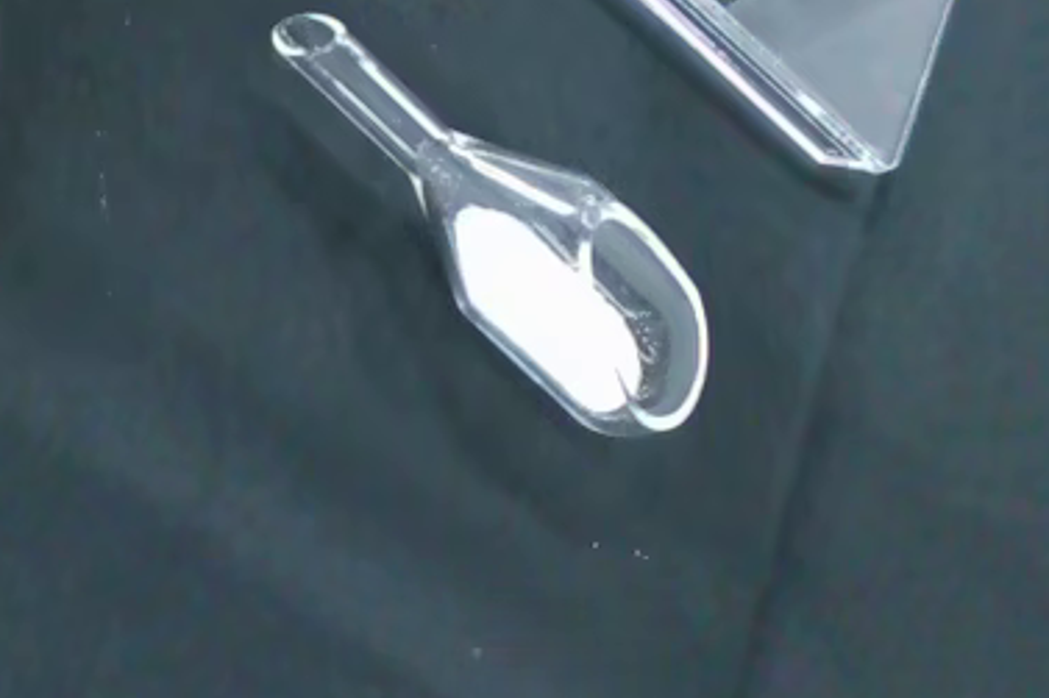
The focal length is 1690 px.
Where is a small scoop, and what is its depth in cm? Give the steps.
Position in the image: (566, 279)
Edges: (293, 19), (693, 402)
Size in the image = √((693 - 293)² + (402 - 19)²) = 554 px
True size ≈ 10.6 cm
Depth = focal length × true size / size in the image = 1690 × 10.6 / 554 = 32.3 cm
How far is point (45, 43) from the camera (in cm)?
29.2
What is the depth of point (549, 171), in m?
0.316
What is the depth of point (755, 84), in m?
0.383
